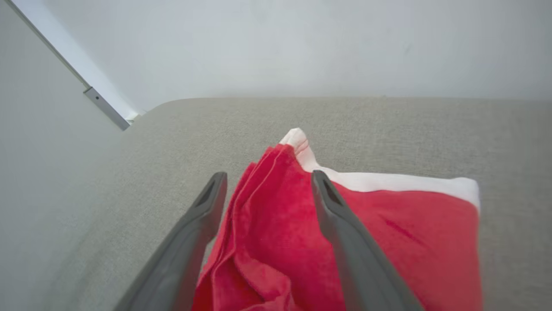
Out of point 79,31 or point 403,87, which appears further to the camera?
point 79,31

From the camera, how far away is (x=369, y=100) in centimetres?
27.4

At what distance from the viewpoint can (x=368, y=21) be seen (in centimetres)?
35.0

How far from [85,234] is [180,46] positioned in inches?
20.69

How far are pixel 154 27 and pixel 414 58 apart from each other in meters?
0.64

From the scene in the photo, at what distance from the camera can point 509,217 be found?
13.5cm

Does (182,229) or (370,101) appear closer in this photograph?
(182,229)

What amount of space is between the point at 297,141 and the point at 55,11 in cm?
109.1

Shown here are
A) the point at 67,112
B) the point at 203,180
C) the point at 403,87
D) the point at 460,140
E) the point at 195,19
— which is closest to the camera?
the point at 460,140

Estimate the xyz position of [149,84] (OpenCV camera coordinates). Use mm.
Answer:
(-475, -326, 774)

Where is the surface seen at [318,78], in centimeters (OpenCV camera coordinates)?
(9.2, -20.7, 46.9)

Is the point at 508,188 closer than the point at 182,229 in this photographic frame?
No

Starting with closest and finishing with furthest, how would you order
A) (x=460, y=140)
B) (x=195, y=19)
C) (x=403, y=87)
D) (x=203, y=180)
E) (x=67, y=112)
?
(x=460, y=140), (x=203, y=180), (x=403, y=87), (x=195, y=19), (x=67, y=112)

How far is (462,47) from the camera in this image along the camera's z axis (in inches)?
12.50

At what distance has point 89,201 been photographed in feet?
1.06

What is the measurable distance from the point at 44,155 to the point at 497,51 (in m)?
1.15

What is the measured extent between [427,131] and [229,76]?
1.691 ft

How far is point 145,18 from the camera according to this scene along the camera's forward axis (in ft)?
1.82

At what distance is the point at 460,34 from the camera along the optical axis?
0.31 m

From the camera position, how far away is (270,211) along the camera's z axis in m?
0.15

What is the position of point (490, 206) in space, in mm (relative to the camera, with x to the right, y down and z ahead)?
(150, 24, 143)

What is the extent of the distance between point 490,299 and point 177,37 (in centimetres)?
73.0

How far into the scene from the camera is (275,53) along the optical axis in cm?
46.8
